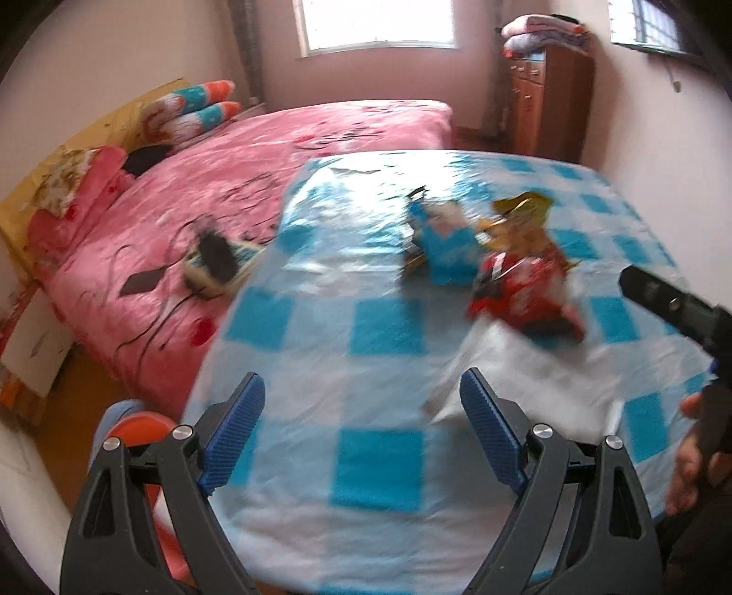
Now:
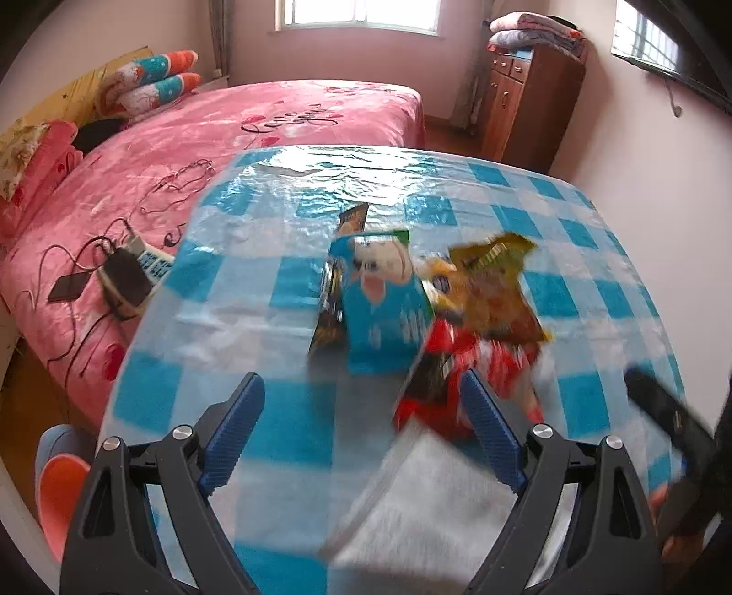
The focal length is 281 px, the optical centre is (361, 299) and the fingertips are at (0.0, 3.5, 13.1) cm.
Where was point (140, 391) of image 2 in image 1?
[256, 318]
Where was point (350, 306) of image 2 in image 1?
[427, 241]
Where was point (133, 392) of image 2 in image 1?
[249, 319]
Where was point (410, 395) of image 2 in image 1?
[478, 298]
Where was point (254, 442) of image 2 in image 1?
[359, 344]
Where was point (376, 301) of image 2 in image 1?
[445, 237]
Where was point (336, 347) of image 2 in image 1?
[418, 276]
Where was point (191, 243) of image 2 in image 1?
[288, 219]
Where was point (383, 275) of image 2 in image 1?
[447, 222]
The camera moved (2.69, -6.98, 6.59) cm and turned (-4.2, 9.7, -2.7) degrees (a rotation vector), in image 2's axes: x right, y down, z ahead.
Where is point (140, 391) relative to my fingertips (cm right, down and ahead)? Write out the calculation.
Same point in image 1: (256, 318)
Lens distortion: too large to triangulate
Depth by eye ≈ 14.6 cm
Right of the camera ≈ -15.7 cm
Down from the camera ≈ 6.5 cm
Offset = (right, down, depth) - fingertips = (-15.7, 6.5, 14.6) - (0.0, 3.5, 13.1) = (-15.7, 3.0, 1.5) cm
If I closed now, would that point be between the fingertips? no
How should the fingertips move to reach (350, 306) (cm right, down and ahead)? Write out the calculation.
Same point in image 1: (427, 241)
Lens distortion: small
Without the rotation = (427, 241) rotated by (4.2, -9.7, 2.7) degrees = (382, 223)
Shift in y = 223 - 306 = -83 px
Pixels from centre = 223 - 299 = -76 px
Depth = (focal length * move down - pixels from centre * move ahead) / shift = (281 * (-6.98) - (-76) * 6.59) / (-83) = (-1961.38 - (-500.84)) / (-83) = -1460.54 / (-83) = 17.6 cm
Right of the camera = (x - centre x) * depth / focal length = (350 - 361) * 17.6 / 281 = -0.7 cm
Down from the camera = (y - centre y) * depth / focal length = (306 - 299) * 17.6 / 281 = 0.4 cm
Offset = (right, down, depth) - fingertips = (-0.7, 0.4, 17.6) - (0.0, 3.5, 13.1) = (-0.7, -3.1, 4.5) cm
If I closed now, would that point be between the fingertips? no
